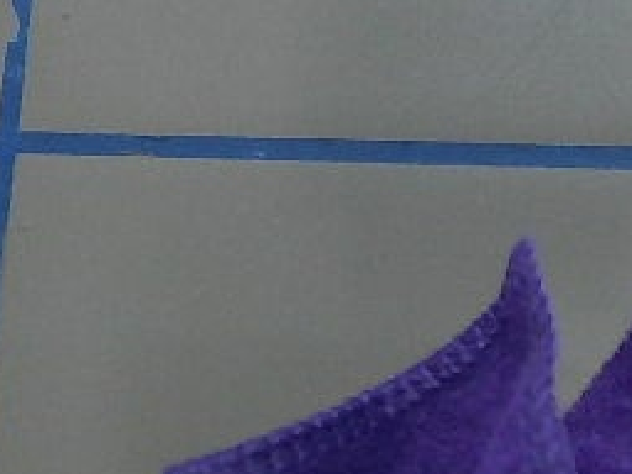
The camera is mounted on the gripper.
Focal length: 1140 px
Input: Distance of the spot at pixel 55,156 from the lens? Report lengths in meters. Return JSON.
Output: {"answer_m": 0.514}
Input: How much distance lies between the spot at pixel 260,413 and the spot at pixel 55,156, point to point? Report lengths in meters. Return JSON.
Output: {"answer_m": 0.144}
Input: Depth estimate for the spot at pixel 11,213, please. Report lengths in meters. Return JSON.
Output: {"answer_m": 0.513}
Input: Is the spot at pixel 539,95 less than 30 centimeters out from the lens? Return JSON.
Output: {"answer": false}
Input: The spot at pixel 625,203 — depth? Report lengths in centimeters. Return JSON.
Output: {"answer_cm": 46.5}
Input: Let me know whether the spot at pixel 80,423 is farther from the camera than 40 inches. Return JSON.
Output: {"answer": false}
